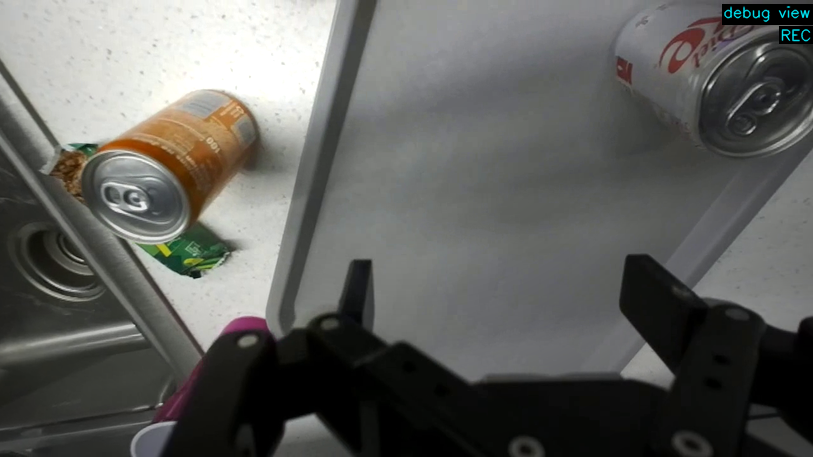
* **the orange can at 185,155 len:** 11 centimetres
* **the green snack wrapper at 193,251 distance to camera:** 34 centimetres
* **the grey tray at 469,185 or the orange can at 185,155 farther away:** The grey tray
